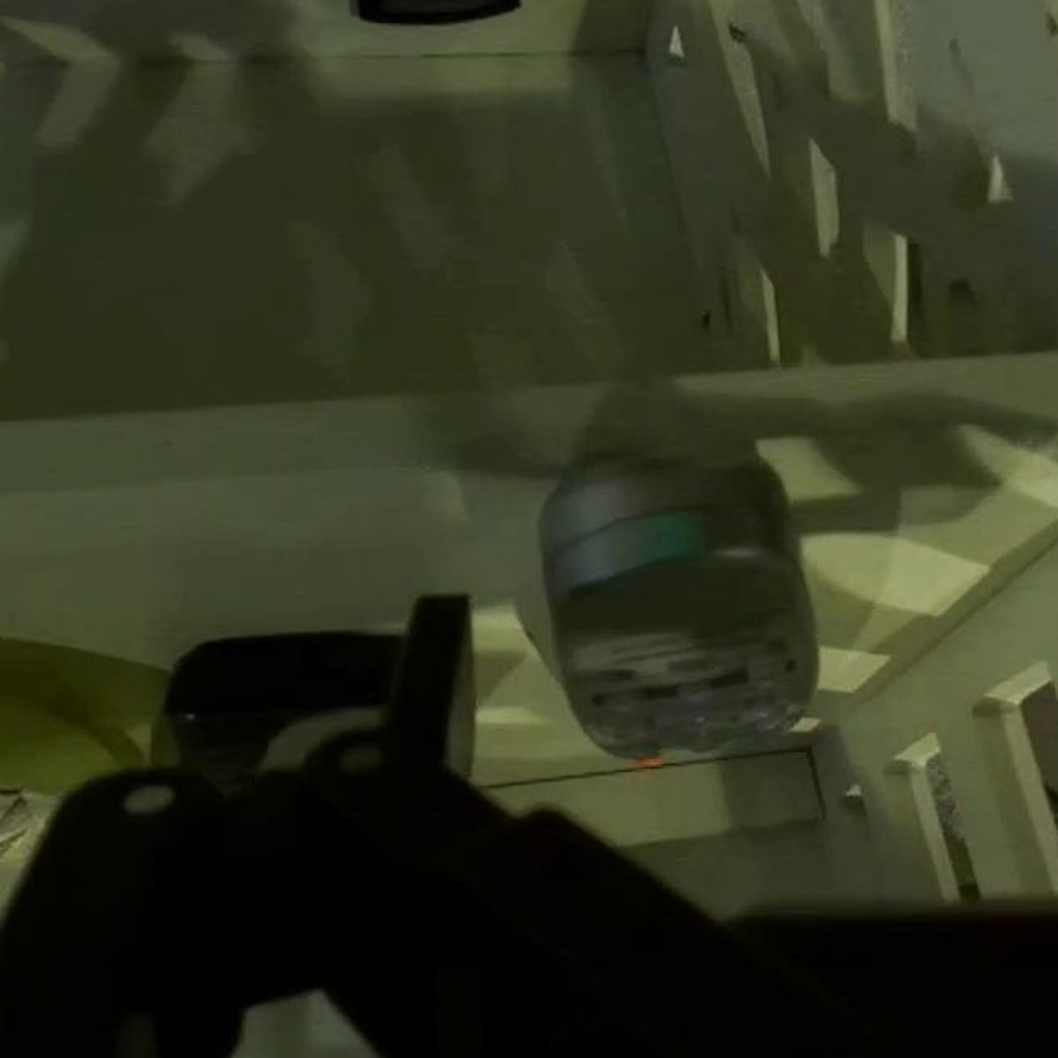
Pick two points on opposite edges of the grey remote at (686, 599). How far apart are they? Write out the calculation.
Physical span ≈ 3.8 cm
Opposite edges: (547, 615), (806, 587)
Span in the image = √((806 − 547)² + (615 − 587)²) = 261 px
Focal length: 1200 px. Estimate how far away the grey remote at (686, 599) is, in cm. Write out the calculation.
Depth = focal length × physical span / span in the image = 1200 × 3.8 / 261 = 17.5 cm
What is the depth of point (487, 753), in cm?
32.8
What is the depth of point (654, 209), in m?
0.49
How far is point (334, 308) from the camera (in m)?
0.46
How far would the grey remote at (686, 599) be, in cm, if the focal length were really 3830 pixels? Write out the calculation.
Depth = focal length × physical span / span in the image = 3830 × 3.8 / 261 = 55.8 cm
